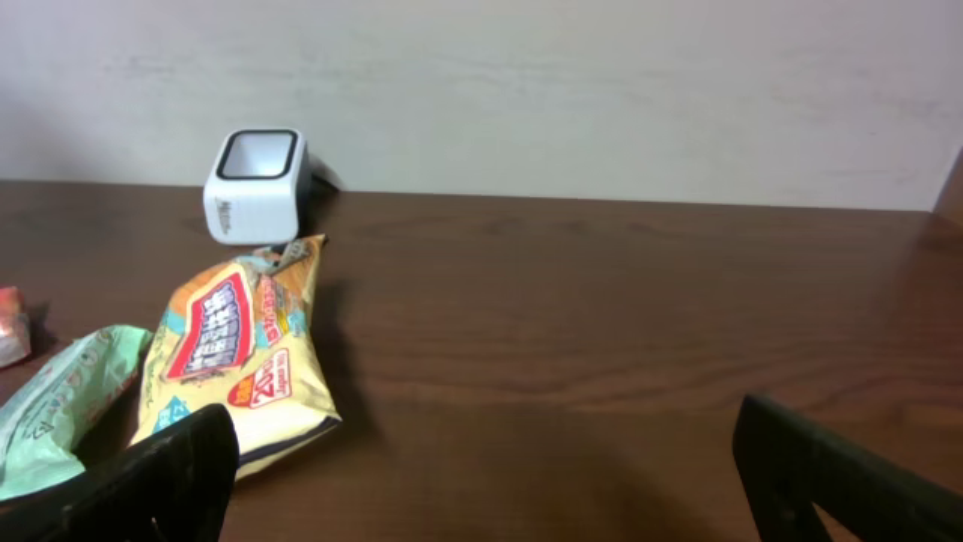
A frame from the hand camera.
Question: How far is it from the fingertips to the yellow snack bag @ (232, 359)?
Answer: 22.9 cm

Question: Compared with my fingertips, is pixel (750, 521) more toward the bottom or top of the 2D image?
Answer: bottom

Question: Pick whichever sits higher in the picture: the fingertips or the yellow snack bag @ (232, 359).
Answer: the yellow snack bag @ (232, 359)

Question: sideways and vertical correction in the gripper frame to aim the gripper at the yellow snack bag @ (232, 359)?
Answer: 14.0 cm to the left, 9.0 cm down

